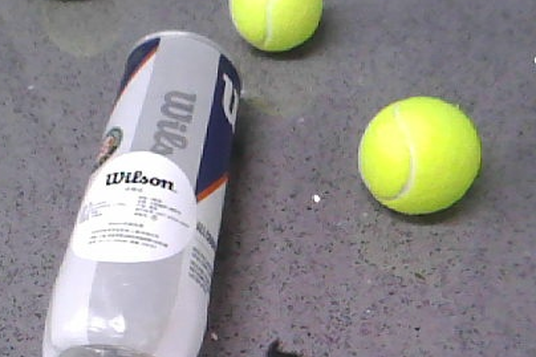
Prompt: Grasp planning: width of the tennis ball near (418, 149)? Give it in inches. Tell me briefly.
Response: Maybe 2.6 inches.

Prompt: depth of the tennis ball near (418, 149)
Give it in inches. Tell me briefly.
Response: 13.5 inches or so.

